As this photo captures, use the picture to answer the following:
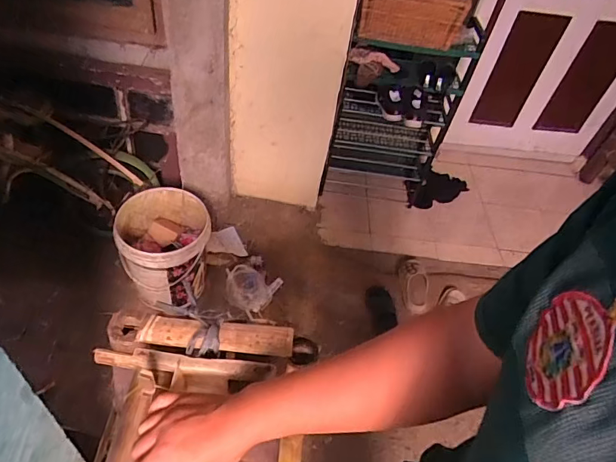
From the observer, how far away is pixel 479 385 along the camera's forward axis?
461 millimetres

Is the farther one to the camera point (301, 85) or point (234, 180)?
point (234, 180)

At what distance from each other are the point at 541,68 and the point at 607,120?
0.435 meters

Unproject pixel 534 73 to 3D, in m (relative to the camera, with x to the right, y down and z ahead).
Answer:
(1.261, -0.883, 2.491)

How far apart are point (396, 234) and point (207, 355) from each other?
1.584m

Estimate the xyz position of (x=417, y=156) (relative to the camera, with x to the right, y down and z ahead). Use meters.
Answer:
(0.524, -0.364, 2.137)

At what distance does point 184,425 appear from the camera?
18.66 inches

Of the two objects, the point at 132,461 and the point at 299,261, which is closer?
the point at 132,461

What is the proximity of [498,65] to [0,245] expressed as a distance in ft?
8.008

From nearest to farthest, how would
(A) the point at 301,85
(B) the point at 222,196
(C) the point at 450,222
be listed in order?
1. (A) the point at 301,85
2. (B) the point at 222,196
3. (C) the point at 450,222

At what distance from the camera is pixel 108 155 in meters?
1.498

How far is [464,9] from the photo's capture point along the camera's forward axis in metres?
1.674

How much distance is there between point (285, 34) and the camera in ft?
4.659

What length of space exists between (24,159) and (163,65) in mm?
588

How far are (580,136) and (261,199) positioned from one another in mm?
1804

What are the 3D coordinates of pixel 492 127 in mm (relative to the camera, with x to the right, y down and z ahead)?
(1023, -580, 2482)

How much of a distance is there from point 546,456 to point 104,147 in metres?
1.623

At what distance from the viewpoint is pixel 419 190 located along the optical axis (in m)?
2.205

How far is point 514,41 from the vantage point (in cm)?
220.0

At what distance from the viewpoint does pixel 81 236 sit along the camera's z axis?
5.708 ft

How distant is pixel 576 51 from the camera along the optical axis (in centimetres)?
215.9

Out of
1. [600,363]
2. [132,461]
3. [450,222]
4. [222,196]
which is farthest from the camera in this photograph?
[450,222]

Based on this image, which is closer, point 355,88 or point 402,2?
point 402,2
